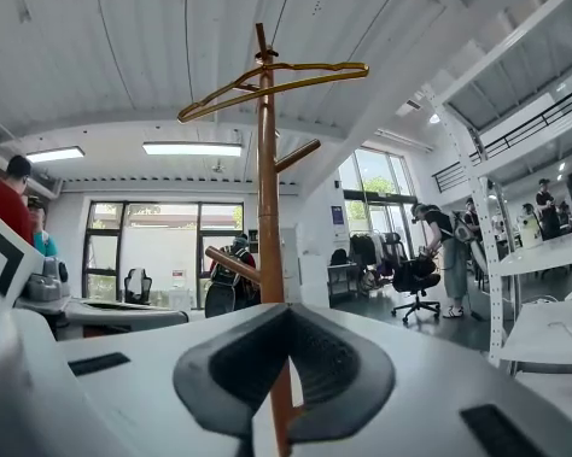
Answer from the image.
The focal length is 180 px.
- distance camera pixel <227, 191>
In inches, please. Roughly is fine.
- approximately 144 inches
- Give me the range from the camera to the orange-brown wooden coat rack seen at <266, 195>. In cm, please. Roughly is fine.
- approximately 27 centimeters
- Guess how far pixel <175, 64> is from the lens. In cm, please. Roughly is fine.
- approximately 118 centimeters
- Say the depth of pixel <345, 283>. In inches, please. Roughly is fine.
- approximately 149 inches
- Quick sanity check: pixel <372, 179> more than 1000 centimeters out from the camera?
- no
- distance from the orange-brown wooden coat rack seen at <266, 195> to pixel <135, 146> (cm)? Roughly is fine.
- approximately 328 centimeters
